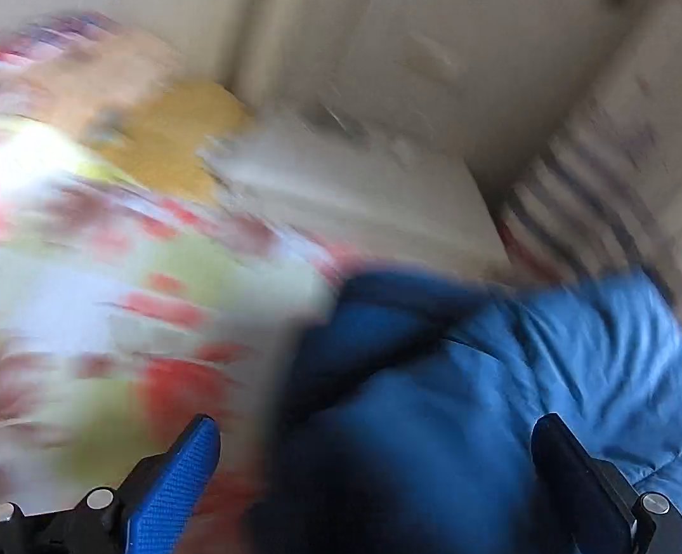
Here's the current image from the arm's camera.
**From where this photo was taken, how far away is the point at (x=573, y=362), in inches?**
5.2

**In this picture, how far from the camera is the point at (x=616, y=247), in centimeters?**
59.3

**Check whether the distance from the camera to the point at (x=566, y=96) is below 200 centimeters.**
Yes.

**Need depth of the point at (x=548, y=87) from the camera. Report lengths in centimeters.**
78.6

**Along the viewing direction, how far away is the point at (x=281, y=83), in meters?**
0.834

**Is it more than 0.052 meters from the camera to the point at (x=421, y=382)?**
Yes.

